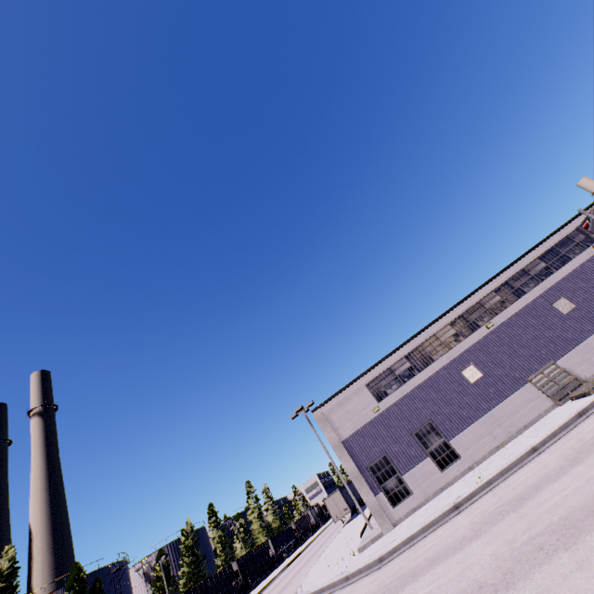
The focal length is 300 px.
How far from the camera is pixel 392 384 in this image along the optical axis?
20344mm

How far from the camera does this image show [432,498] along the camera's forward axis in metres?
16.9

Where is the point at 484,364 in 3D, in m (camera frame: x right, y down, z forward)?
(11.97, 4.31, 19.02)

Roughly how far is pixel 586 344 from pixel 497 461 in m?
9.56

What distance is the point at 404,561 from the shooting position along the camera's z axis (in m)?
11.7

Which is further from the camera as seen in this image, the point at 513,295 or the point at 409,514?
the point at 513,295

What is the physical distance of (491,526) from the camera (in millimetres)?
9281

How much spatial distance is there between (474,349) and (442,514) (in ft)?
34.0

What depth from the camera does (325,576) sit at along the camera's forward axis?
17547 mm

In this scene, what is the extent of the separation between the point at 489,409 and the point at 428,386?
3.51 metres

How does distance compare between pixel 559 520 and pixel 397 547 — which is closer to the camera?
pixel 559 520

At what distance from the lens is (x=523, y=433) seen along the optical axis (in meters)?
16.5

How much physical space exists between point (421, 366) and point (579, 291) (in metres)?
11.0

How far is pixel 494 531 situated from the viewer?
29.1 feet

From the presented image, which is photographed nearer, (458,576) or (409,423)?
(458,576)

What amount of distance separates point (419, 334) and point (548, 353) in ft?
23.9

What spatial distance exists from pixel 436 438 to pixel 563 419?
660 centimetres

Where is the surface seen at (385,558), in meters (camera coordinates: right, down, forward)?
(3.98, 11.75, 13.35)

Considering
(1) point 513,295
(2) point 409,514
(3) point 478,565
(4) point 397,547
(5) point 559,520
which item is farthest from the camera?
(1) point 513,295

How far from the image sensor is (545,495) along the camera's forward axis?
28.8 ft

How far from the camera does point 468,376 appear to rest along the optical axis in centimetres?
1898

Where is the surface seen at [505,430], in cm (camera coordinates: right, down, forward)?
(1209, 773, 1723)

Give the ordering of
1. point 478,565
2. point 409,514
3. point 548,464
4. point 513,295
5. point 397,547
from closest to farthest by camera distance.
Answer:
point 478,565
point 548,464
point 397,547
point 409,514
point 513,295
